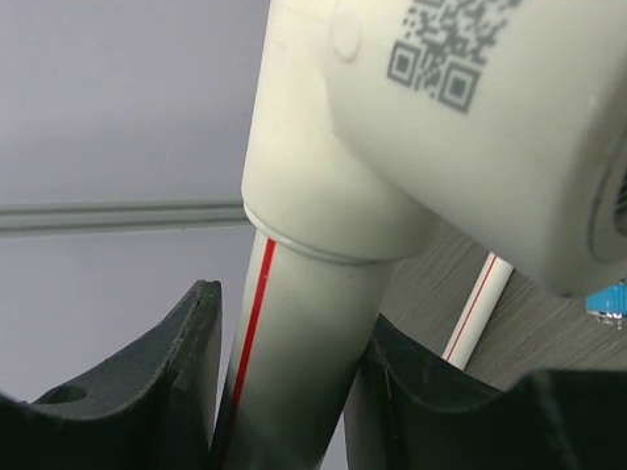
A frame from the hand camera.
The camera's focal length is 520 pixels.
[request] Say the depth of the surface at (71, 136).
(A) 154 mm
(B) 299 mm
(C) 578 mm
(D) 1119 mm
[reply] (C) 578 mm
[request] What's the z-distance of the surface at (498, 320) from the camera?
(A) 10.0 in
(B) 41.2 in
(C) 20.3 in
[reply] (C) 20.3 in
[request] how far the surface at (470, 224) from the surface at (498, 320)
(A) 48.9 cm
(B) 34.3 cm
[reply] (A) 48.9 cm
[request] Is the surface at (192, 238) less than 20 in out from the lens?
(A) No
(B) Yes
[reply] (A) No
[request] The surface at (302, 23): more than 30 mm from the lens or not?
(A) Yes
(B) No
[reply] (A) Yes
